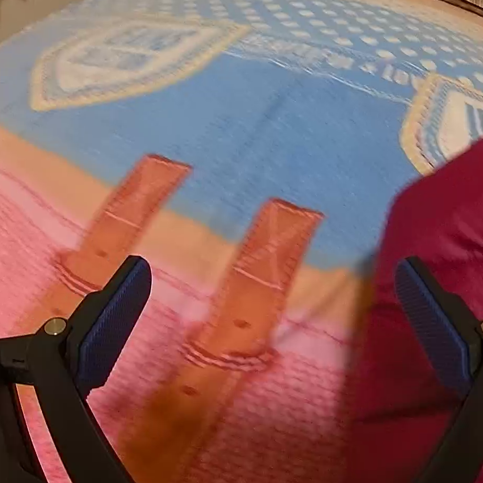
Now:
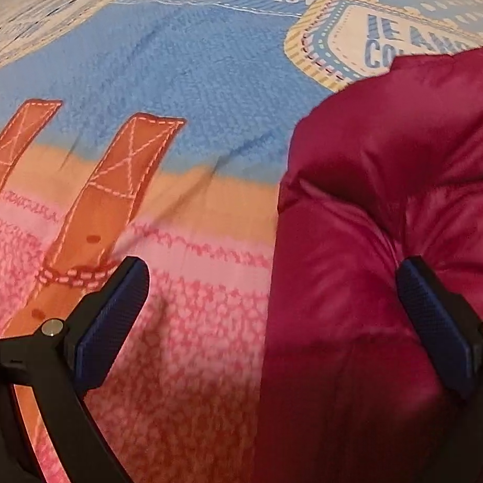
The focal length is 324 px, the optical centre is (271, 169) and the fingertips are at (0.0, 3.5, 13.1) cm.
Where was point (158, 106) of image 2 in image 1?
[295, 193]
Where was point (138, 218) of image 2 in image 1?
[289, 312]
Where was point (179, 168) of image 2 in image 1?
[322, 265]
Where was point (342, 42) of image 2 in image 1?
[449, 140]
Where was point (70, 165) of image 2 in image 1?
[210, 242]
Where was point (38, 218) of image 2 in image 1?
[177, 293]
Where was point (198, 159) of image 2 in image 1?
[339, 258]
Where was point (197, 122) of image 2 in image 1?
[333, 218]
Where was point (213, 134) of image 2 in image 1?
[350, 233]
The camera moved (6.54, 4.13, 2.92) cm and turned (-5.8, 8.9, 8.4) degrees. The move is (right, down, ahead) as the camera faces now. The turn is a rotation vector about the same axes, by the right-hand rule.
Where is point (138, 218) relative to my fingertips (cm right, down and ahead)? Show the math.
Same point in image 1: (289, 312)
Lens distortion: too large to triangulate
Estimated depth ~ 16.7 cm
Right of the camera ~ -7.4 cm
Down from the camera ~ 2.7 cm
Offset = (right, down, depth) - fingertips = (-7.4, 2.7, 16.7) - (0.0, 3.5, 13.1) = (-7.4, -0.8, 3.6) cm
Would closing now pinch that exact spot? no
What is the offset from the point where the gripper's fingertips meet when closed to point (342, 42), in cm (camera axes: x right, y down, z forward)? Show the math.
Same point in image 1: (449, 140)
Lens distortion: large, but it has little effect on this depth
With the camera's turn undone = (449, 140) rotated by (5.8, -8.9, -8.4) degrees = (383, 89)
Disparity in y = 89 - 42 = 47 px
Pixels from centre = 89 - 169 = -80 px
Depth = (focal length * move down - pixels from centre * move ahead) / disparity = (324 * 4.13 - (-80) * 2.92) / 47 = (1338.12 - (-233.6)) / 47 = 1571.72 / 47 = 33.4 cm
Right of the camera ~ 7.8 cm
Down from the camera ~ -14.0 cm
Offset = (right, down, depth) - fingertips = (7.8, -14.0, 33.4) - (0.0, 3.5, 13.1) = (7.8, -17.5, 20.3) cm
Would closing now pinch that exact spot? no
